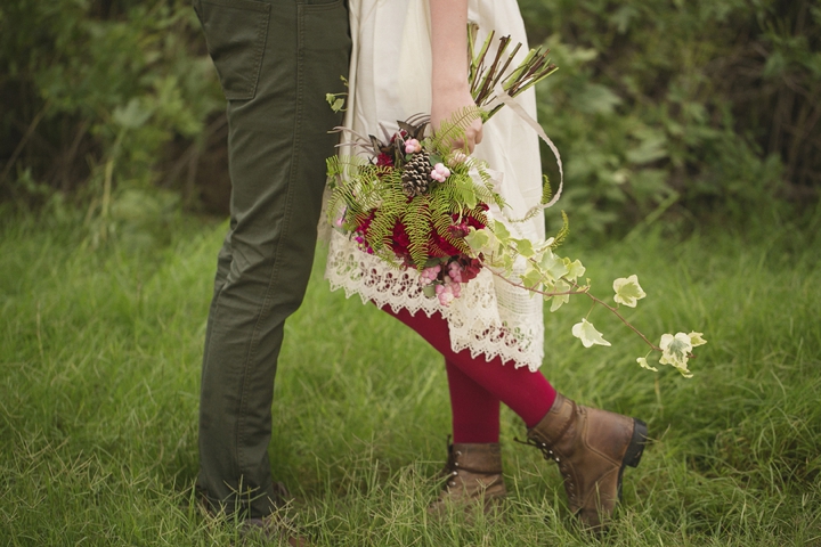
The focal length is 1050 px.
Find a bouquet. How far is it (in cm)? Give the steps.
Location: (457, 204)
Edge pixels: (331, 101), (687, 372)
Apparent size = sqrt((687 - 331)^2 + (372 - 101)^2) = 447 px
Physical size ≈ 74.0 cm
Depth = focal length * physical size / apparent size = 1050 * 74.0 / 447 = 173.8 cm
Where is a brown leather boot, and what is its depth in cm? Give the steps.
Location: (590, 455)
Edge pixels: (560, 394), (611, 513)
Apparent size = sqrt((611 - 560)^2 + (513 - 394)^2) = 129 px
Physical size ≈ 24.7 cm
Depth = focal length * physical size / apparent size = 1050 * 24.7 / 129 = 201.0 cm
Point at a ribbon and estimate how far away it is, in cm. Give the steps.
Location: (542, 136)
Edge pixels: (500, 82), (554, 203)
Apparent size = sqrt((554 - 500)^2 + (203 - 82)^2) = 133 px
Physical size ≈ 22.5 cm
Depth = focal length * physical size / apparent size = 1050 * 22.5 / 133 = 177.6 cm
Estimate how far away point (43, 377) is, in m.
2.334
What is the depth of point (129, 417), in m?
2.205
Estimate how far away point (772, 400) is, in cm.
222.4
